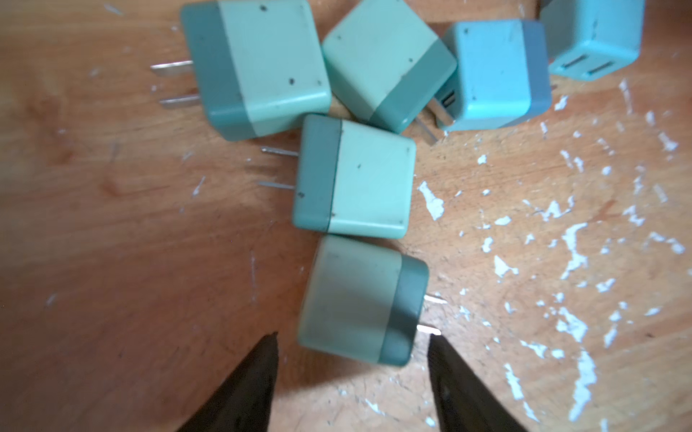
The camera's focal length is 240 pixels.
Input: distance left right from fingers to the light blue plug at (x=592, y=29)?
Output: 11.9 centimetres right.
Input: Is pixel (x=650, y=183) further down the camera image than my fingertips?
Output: No.
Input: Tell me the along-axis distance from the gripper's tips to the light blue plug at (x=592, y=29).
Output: About 8.1 centimetres.
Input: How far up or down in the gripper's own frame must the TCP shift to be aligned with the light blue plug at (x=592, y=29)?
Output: 10.8 centimetres up.
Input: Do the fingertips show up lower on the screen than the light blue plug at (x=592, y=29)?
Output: Yes.
